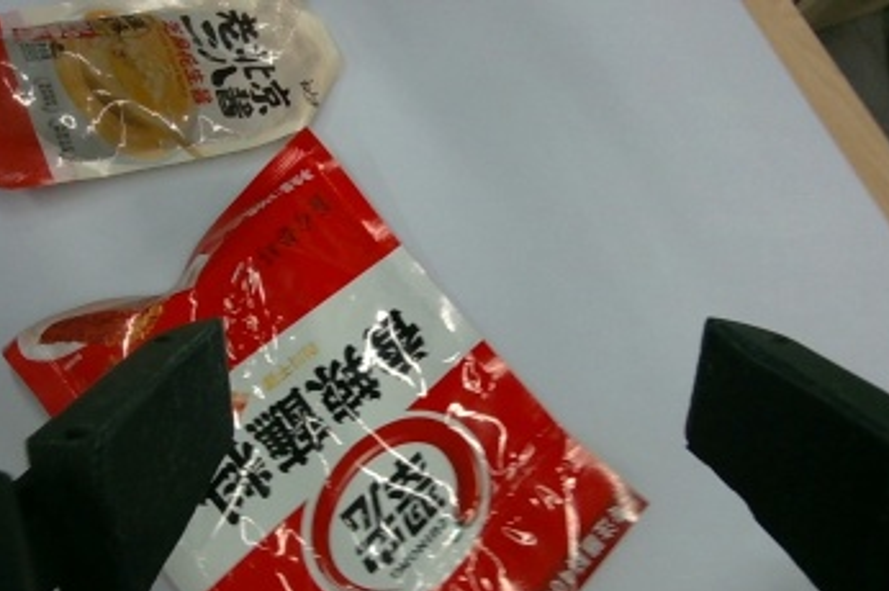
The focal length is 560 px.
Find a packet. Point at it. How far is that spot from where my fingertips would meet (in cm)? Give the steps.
Where the fingertips would meet: pixel (456, 340), depth ≈ 11.2 cm
Packet: pixel (412, 499), depth ≈ 22.7 cm
Ahead = object depth - fingertip depth = 22.7 - 11.2 = 11.5 cm
Right of the fingertips ≈ -0.9 cm
Down from the fingertips ≈ 7.2 cm
Distance = sqrt(ahead^2 + right^2 + down^2) = sqrt(11.5^2 + (-0.9)^2 + 7.2^2) = 13.6 cm
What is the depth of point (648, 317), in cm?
28.9
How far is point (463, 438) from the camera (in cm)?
24.2
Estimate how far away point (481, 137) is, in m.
0.297
